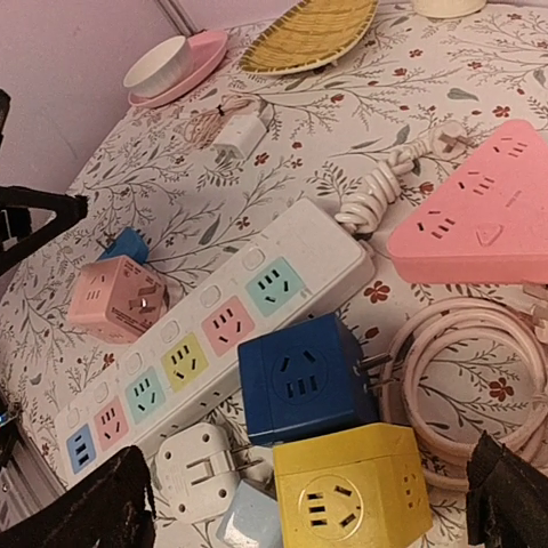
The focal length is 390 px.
With respect to the fingers, the pink plug block at 118,296 is located on the left.
With respect to the fingers, the yellow cube is located on the right.
Measured at the fingertips, my distance to the blue cube socket at 306,391 is 91 mm.
